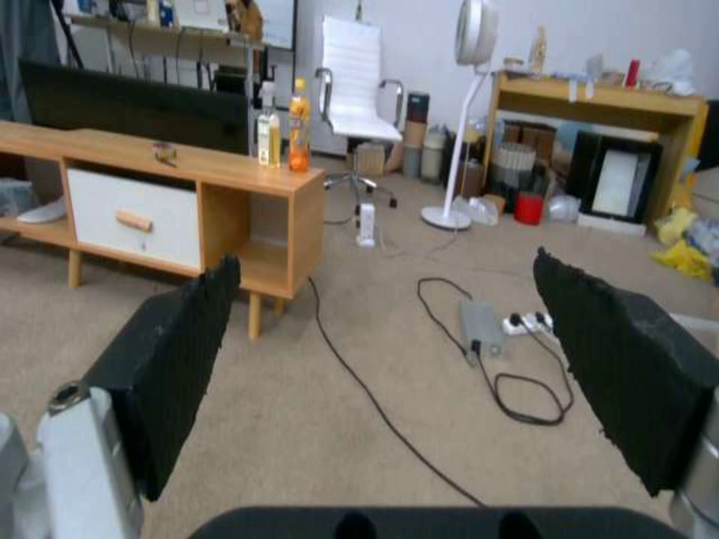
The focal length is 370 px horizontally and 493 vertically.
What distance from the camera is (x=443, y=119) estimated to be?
364.0 centimetres

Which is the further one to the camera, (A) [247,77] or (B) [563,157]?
(B) [563,157]

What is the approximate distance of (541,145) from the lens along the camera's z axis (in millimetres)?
3242

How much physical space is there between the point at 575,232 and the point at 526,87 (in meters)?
0.889

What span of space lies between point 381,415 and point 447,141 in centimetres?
260.2

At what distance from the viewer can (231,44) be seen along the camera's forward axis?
2.191 metres

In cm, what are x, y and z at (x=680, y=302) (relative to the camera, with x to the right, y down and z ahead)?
(152.8, 12.6, 173.5)

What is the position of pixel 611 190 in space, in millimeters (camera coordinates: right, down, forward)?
(1825, -424, 2643)

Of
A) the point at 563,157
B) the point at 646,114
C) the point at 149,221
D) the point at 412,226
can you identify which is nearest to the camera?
the point at 149,221

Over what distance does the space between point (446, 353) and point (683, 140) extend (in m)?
2.566

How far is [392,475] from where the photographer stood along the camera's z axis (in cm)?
79.0

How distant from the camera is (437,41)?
3457mm

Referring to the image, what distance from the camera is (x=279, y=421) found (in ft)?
2.874

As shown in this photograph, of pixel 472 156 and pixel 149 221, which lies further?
pixel 472 156

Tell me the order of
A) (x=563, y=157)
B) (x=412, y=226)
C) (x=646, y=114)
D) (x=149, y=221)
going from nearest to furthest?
(x=149, y=221) < (x=412, y=226) < (x=646, y=114) < (x=563, y=157)

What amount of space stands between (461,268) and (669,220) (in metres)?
1.735

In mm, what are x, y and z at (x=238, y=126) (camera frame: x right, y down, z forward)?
(-422, -365, 1250)

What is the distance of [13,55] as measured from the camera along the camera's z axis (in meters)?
1.693

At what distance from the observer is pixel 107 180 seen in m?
1.087

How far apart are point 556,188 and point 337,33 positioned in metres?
2.139

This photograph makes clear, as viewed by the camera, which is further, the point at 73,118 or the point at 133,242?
the point at 73,118

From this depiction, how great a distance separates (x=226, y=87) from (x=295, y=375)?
1.994m

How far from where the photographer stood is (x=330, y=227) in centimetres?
201.4
